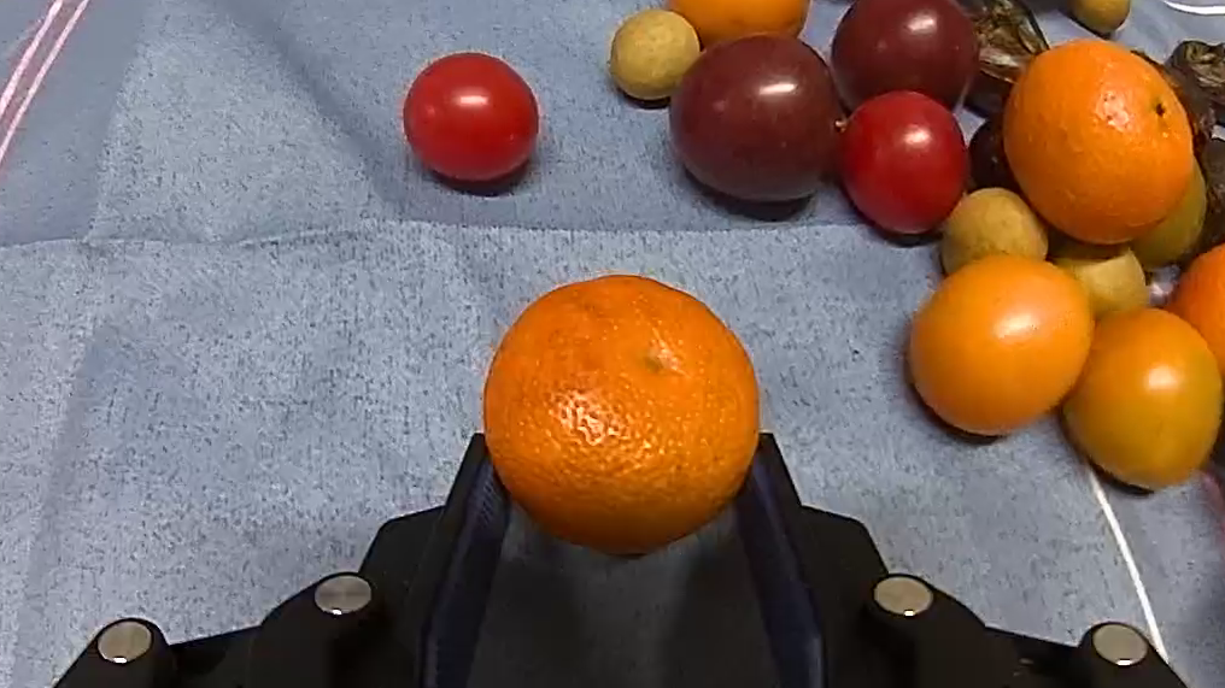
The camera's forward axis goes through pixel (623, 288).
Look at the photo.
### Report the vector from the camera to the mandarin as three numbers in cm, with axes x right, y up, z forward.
(0.1, -1.8, 9.7)

